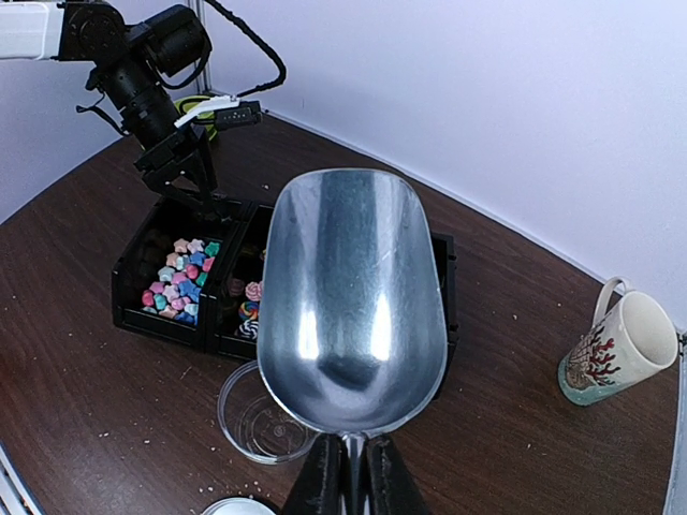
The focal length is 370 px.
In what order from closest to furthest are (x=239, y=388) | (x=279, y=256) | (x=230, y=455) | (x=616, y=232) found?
(x=279, y=256), (x=230, y=455), (x=239, y=388), (x=616, y=232)

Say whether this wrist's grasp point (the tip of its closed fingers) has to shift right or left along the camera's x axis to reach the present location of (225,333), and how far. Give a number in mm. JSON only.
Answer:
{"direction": "left", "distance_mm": 125}

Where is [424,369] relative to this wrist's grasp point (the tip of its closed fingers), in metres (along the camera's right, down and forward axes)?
(0.020, -0.021, 0.009)

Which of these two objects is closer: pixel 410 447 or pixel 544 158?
pixel 410 447

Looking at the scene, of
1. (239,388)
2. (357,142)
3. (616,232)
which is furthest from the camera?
(357,142)

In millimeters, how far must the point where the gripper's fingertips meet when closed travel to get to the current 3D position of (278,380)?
29

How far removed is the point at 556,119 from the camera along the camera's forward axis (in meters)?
0.427

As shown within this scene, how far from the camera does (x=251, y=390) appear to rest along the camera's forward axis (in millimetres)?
355

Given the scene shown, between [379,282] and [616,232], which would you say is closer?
[379,282]

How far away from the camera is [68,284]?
1.308 ft

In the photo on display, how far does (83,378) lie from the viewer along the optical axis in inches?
12.84

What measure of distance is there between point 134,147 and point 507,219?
2.286 ft

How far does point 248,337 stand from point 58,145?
1.928 ft

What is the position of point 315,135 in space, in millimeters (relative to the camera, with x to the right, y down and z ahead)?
(-64, -225, 661)

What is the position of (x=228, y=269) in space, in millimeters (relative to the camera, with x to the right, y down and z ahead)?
(-123, 15, 356)

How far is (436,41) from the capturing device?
456 millimetres

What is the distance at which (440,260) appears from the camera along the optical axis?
407 millimetres

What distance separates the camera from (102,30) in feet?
0.795

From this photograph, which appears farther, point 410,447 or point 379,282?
point 410,447

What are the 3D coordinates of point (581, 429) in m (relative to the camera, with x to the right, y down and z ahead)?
(0.283, 0.213, 0.346)

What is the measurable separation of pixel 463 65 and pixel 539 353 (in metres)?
0.409

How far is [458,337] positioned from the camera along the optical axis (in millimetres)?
420

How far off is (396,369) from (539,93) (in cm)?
47.4

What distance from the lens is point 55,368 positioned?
32.5 cm

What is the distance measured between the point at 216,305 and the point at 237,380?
0.089m

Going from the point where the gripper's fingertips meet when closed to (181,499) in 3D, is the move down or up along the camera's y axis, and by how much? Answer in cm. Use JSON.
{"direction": "down", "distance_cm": 18.0}

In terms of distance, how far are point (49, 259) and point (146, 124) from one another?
29.4cm
